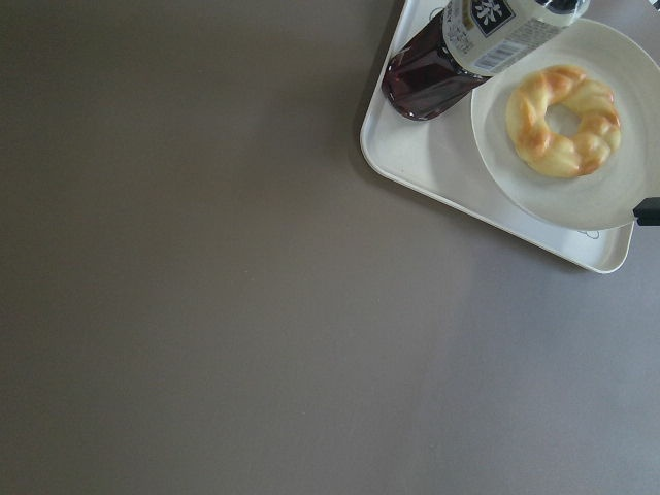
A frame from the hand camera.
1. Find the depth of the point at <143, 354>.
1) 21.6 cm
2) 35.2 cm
2
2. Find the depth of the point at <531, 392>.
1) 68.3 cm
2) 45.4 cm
2
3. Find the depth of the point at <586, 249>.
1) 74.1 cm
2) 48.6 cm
2
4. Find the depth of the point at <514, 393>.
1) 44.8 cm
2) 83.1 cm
1
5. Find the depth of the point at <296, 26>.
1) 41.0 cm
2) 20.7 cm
1
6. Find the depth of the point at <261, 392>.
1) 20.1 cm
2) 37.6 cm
2
